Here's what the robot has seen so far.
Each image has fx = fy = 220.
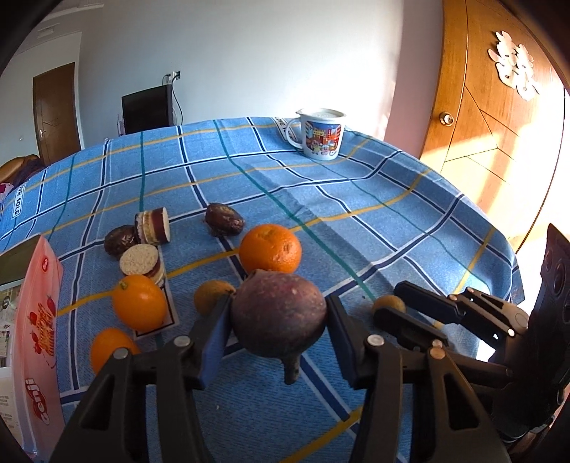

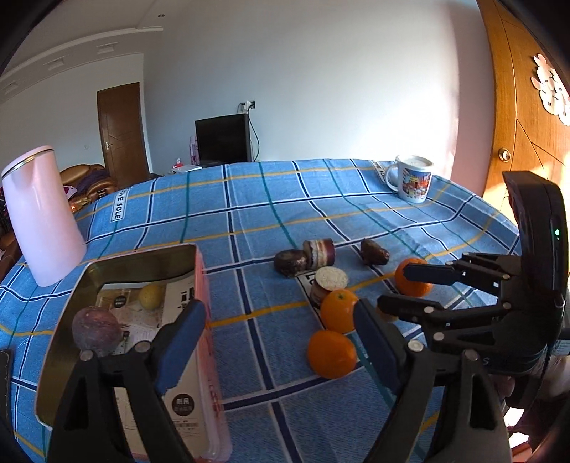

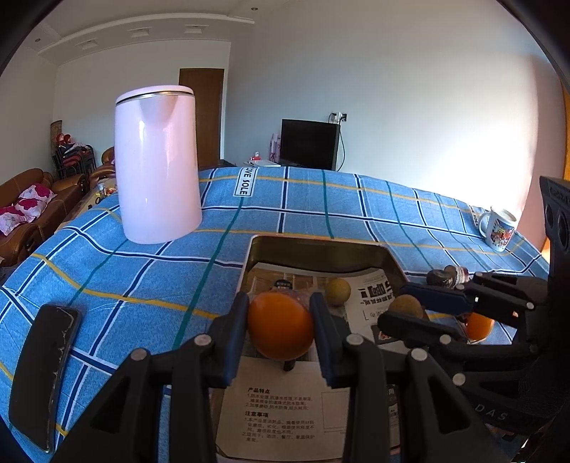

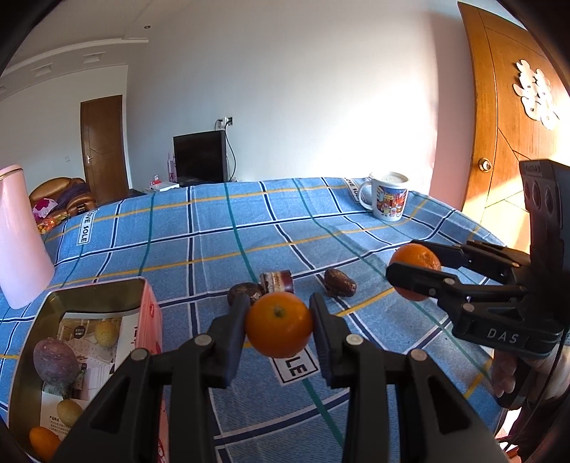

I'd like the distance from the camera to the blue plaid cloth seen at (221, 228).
0.37 m.

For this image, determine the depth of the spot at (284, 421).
0.12 m.

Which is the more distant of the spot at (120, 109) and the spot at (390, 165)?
The spot at (120, 109).

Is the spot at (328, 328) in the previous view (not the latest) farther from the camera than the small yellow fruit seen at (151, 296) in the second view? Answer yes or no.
No.

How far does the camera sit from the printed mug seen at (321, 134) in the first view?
0.37 m.

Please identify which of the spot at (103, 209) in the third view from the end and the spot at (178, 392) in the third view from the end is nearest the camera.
The spot at (178, 392) in the third view from the end.

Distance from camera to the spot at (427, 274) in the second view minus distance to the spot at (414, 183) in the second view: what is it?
-0.24 m.

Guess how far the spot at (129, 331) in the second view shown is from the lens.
0.17 m.

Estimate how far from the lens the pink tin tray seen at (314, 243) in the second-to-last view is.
0.23 m.

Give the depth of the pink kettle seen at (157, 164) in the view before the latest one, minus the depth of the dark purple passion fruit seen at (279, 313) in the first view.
0.14 m.

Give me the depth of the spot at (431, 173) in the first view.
0.31 m.

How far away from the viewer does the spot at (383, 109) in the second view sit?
0.94 m.

